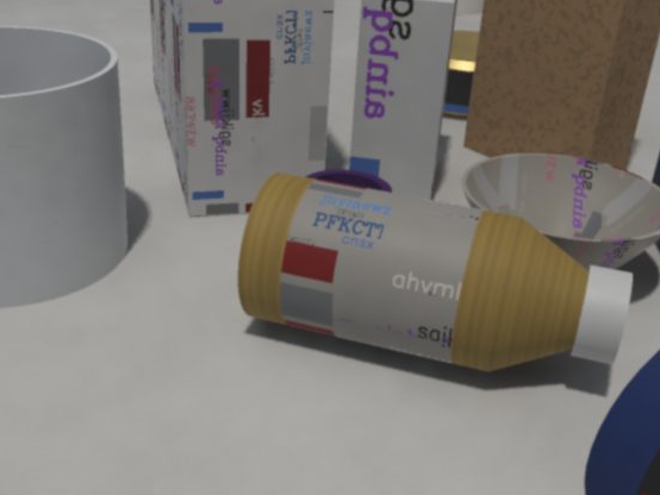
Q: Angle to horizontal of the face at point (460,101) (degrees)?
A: 90°
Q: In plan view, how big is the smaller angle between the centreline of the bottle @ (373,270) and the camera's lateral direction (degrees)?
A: 18°
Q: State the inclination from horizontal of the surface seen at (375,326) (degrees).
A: 74°
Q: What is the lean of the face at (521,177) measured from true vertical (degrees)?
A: 32°
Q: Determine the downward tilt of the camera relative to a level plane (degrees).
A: 28°
